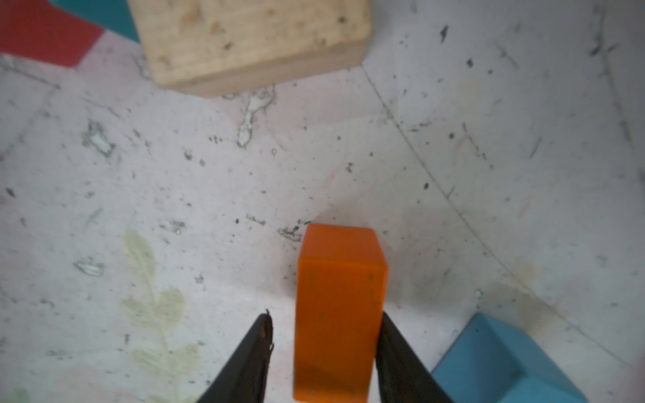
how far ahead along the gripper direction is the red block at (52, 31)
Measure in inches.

Approximately 1.0 in

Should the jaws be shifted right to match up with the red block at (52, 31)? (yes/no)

No

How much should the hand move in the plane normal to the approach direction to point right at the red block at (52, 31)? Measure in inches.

Left: 3.5 in; up: 3.9 in

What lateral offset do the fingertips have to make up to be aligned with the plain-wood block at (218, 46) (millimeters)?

Left: 27 mm

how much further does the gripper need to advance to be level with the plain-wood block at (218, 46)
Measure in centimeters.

Approximately 0.5 cm

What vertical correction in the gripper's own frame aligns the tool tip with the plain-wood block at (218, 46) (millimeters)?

Up: 94 mm

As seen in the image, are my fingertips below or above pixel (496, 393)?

Above

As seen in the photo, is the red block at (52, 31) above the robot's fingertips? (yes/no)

Yes

